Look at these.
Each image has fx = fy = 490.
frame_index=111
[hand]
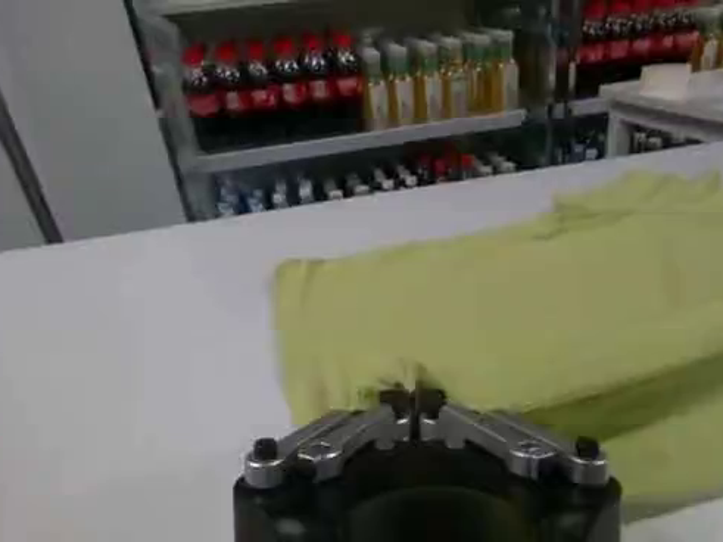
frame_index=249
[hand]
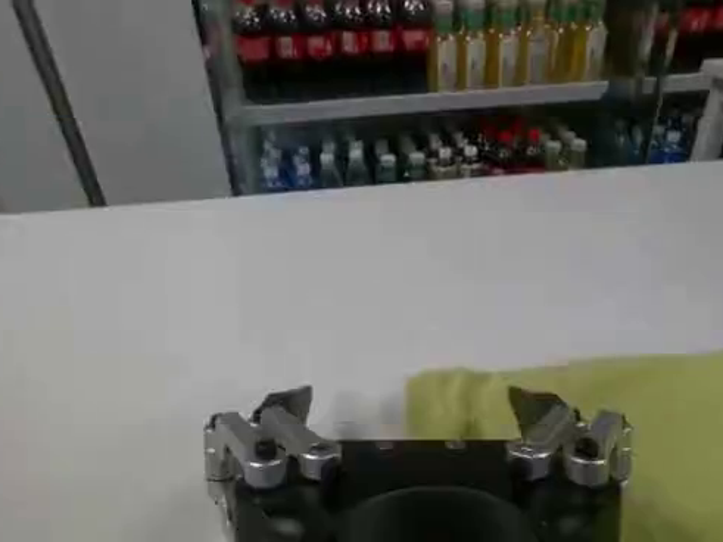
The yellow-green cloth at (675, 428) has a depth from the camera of 224 mm.
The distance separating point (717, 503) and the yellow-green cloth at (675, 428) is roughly 39 mm.
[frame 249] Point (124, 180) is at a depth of 1749 mm.
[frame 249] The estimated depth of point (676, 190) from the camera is 448 mm.
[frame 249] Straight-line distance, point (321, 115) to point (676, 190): 829 mm.
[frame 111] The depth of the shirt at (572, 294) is 354 mm.
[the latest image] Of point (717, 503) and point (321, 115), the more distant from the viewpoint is point (321, 115).
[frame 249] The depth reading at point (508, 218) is 421 mm.
